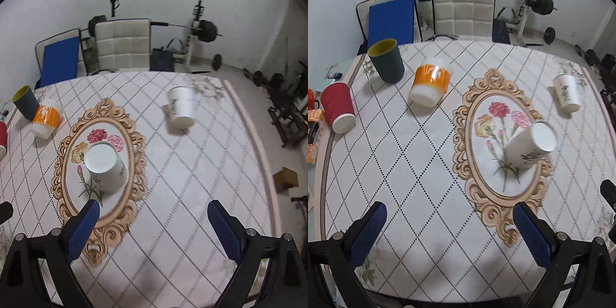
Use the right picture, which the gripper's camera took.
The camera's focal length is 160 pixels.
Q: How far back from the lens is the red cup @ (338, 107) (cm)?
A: Around 25.0 cm.
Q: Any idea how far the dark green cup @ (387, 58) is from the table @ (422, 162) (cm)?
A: 24.3 cm
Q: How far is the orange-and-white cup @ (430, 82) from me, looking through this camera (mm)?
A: It's 269 mm away.
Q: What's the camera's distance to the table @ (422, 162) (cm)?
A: The camera is 28.8 cm from the table @ (422, 162).
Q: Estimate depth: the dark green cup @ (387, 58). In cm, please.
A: That's 26.5 cm.
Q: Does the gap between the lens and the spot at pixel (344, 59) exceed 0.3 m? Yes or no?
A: yes
